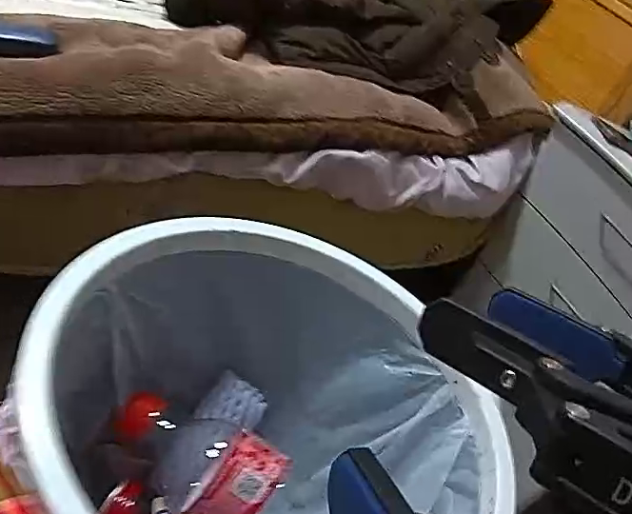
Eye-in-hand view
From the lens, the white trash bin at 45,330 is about 21.4 cm away.
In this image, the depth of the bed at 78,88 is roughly 50.3 cm.
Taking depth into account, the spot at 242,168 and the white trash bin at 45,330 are 44.3 cm apart.
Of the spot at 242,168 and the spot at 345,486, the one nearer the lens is the spot at 345,486.
